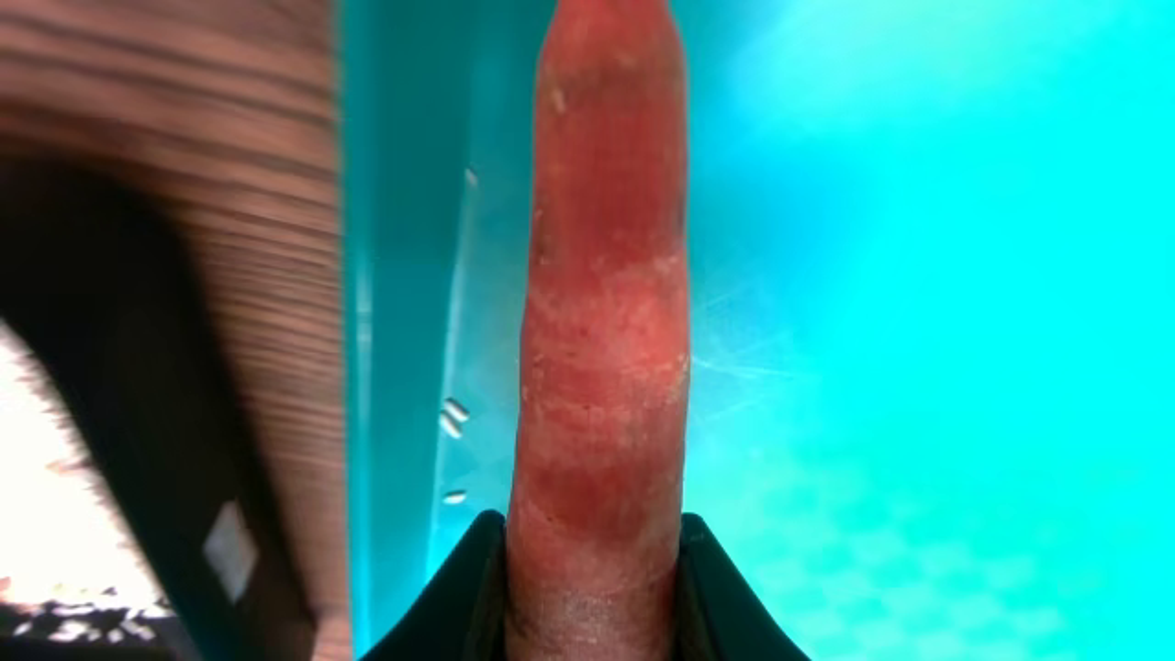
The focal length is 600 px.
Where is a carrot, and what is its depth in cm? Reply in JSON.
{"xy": [593, 522], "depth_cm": 7.3}
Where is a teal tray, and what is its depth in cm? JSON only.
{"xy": [931, 459], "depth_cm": 13.5}
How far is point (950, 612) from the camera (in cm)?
16.7
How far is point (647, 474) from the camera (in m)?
0.074
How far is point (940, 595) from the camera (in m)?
0.164
